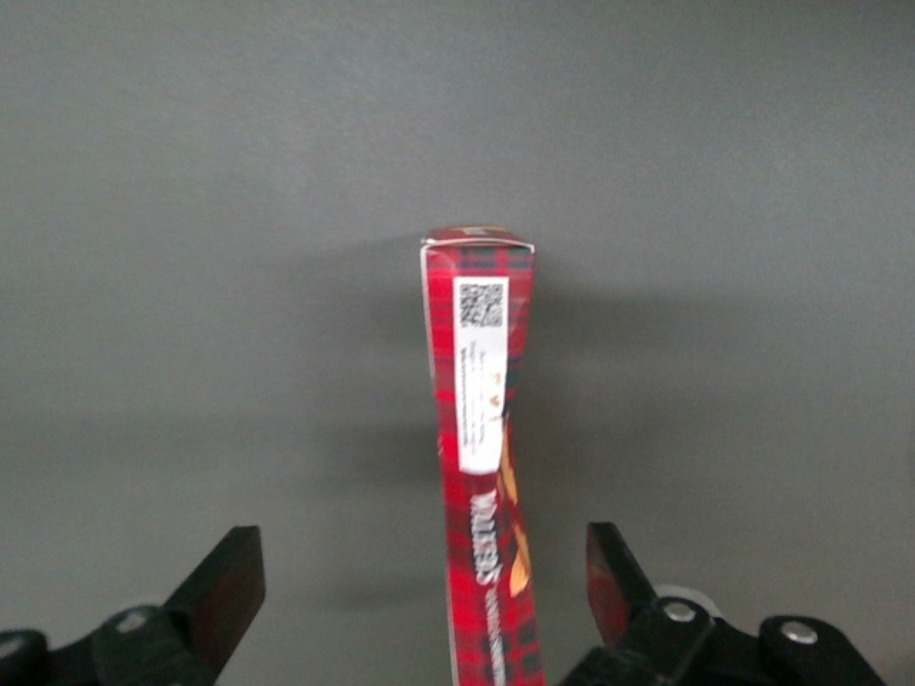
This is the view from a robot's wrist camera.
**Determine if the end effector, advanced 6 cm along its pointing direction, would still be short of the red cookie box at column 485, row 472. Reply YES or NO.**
NO

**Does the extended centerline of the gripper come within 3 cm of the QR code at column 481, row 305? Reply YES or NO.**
NO

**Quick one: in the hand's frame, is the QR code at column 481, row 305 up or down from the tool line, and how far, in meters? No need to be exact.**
up: 0.06

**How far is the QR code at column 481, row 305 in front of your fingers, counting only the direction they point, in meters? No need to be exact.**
0.04

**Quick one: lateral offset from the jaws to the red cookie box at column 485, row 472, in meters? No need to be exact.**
right: 0.02

